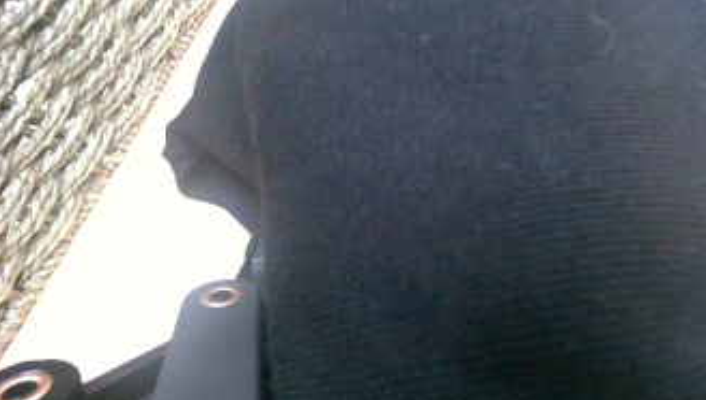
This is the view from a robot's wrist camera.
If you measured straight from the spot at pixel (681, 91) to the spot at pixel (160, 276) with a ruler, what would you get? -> 15.1 centimetres
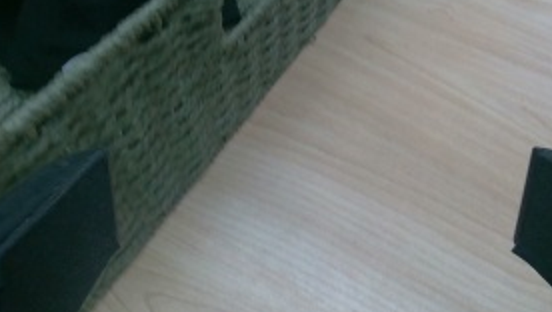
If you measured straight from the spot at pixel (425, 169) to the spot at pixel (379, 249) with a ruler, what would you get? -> 6.0 centimetres
